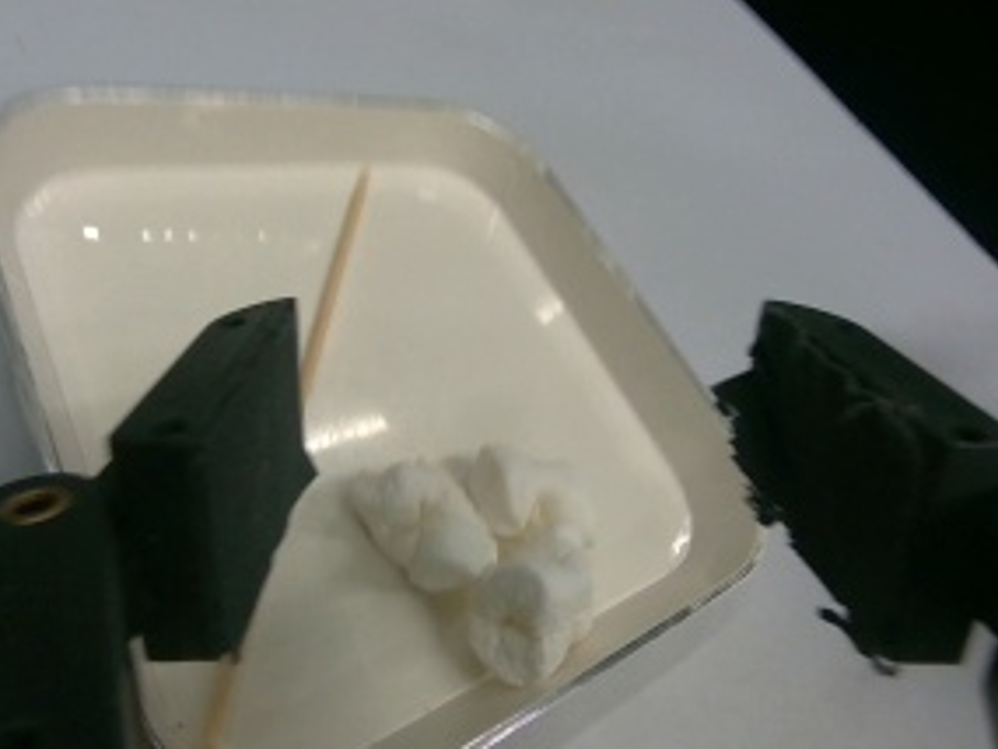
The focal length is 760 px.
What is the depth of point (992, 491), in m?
0.067
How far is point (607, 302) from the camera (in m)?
0.212
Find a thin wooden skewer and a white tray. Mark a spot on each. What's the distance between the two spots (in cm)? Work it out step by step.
Thin wooden skewer: at (225, 684), depth ≈ 12.4 cm
White tray: at (159, 197), depth ≈ 17.8 cm
Gap across the image ≈ 9.5 cm
Depth gap = 17.8 − 12.4 = 5.4 cm
Total distance = √(gap across the image² + depth gap²) = √(9.5² + 5.4²) = 10.9 cm
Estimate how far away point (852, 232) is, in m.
0.349
